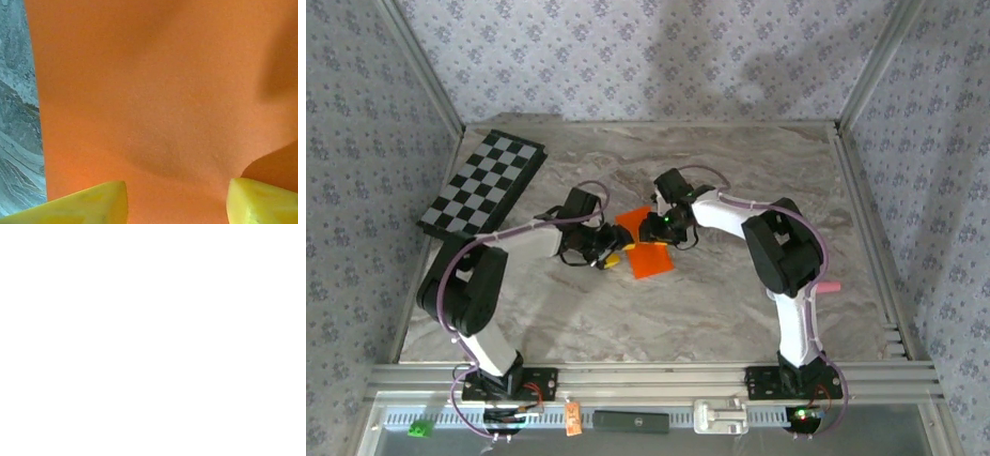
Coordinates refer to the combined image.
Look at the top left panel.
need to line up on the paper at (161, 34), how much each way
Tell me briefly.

About 0.6 centimeters left and 4.6 centimeters up.

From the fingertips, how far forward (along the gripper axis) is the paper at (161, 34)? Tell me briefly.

About 1.8 centimeters.

